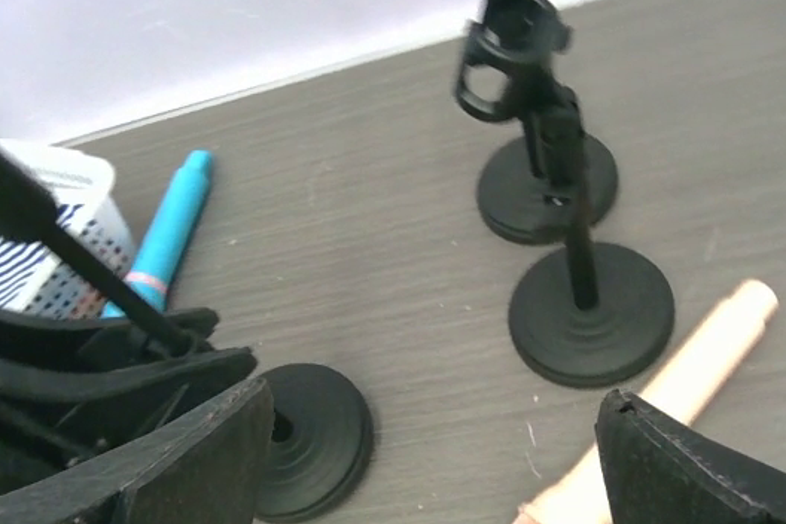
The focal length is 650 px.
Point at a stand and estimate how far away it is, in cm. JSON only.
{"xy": [520, 33], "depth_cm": 26.6}
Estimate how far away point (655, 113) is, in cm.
52.5
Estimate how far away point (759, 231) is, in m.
0.444
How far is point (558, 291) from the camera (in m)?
0.445
